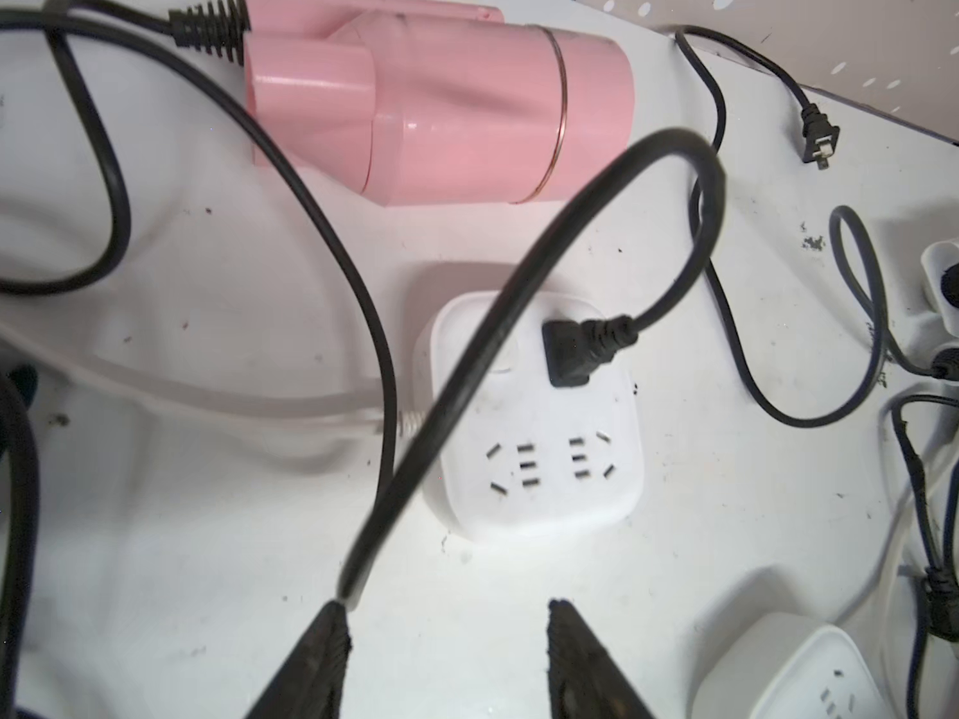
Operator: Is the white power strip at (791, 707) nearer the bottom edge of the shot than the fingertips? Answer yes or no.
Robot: yes
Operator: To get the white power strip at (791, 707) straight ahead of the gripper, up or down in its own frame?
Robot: down
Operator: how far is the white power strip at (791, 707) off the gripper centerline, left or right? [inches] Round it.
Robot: right by 6 inches
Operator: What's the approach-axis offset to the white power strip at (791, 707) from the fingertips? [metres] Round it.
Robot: 0.05 metres
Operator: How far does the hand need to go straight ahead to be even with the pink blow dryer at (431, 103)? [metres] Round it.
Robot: 0.12 metres
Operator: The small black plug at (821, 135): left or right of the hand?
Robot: right
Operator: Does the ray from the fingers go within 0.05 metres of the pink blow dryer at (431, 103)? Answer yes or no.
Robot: no
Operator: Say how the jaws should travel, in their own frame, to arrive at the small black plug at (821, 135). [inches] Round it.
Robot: right by 11 inches / up by 4 inches / forward by 12 inches
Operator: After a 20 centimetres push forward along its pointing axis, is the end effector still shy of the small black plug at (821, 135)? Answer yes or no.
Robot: yes
